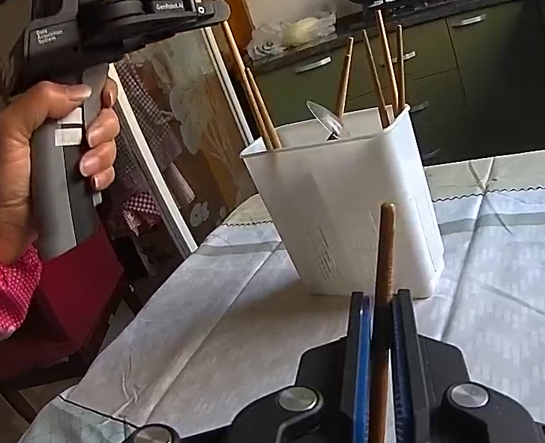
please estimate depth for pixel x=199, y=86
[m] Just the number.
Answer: 1.53
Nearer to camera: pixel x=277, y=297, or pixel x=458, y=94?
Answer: pixel x=277, y=297
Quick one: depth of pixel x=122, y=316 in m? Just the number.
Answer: 1.61
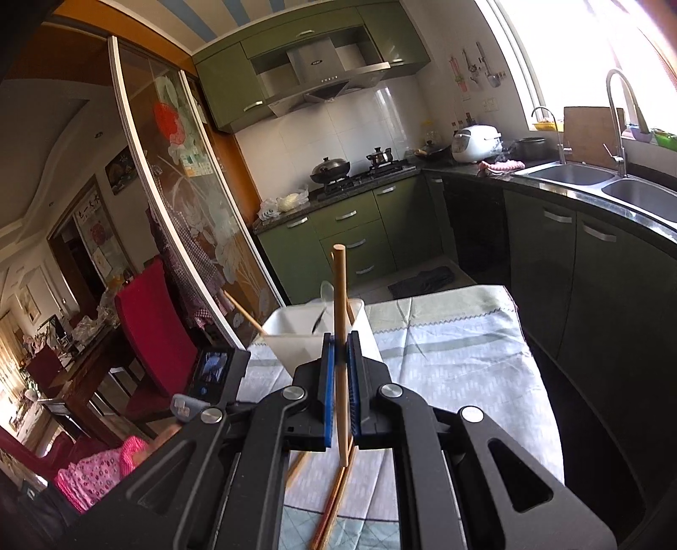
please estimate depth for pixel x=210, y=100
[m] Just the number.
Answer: 1.44
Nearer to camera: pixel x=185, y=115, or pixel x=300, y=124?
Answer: pixel x=185, y=115
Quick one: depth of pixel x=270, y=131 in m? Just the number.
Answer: 1.94
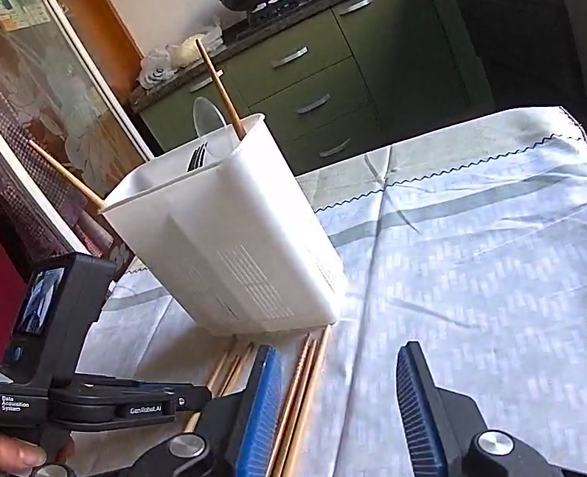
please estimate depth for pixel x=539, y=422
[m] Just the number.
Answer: 0.20
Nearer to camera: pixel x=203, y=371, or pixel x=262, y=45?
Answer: pixel x=203, y=371
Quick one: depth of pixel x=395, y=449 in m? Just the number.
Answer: 0.24
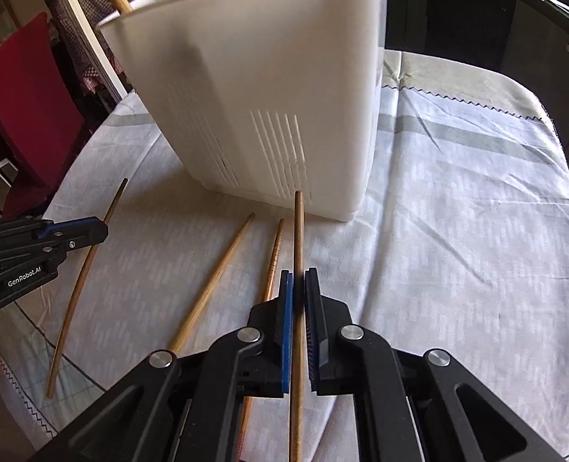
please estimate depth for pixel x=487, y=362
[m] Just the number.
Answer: 0.13
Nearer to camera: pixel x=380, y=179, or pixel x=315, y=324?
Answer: pixel x=315, y=324
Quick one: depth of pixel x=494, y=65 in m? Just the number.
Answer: 0.65
